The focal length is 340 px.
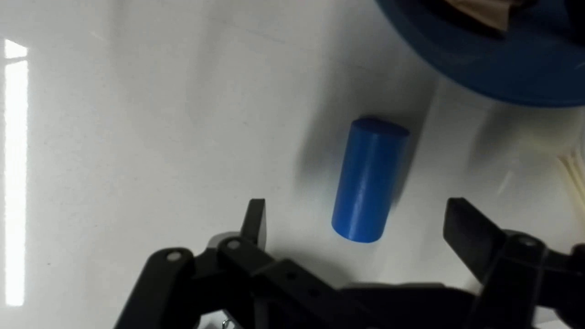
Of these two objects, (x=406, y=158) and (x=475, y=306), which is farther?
(x=406, y=158)

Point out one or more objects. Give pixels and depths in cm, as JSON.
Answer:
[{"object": "blue block", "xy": [369, 180], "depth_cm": 16.1}]

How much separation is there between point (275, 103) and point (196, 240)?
0.304 ft

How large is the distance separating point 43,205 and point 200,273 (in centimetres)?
11.8

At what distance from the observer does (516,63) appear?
0.419 ft

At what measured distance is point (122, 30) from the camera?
5.63 inches

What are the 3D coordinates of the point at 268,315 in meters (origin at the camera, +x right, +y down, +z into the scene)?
(-0.008, 0.044, 0.099)

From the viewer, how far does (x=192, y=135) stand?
167 mm

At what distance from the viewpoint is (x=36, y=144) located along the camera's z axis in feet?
0.524

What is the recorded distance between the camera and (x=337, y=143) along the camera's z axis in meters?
0.179

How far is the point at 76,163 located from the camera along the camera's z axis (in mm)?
166

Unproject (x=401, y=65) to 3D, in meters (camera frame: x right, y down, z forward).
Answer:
(0.052, -0.049, 0.164)

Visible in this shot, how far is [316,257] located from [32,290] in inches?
6.61

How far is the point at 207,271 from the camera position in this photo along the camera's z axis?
0.112 meters

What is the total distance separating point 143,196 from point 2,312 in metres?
0.121

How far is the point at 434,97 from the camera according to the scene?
0.174 meters

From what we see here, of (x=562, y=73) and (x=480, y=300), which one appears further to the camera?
(x=562, y=73)

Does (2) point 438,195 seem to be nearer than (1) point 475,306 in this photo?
No
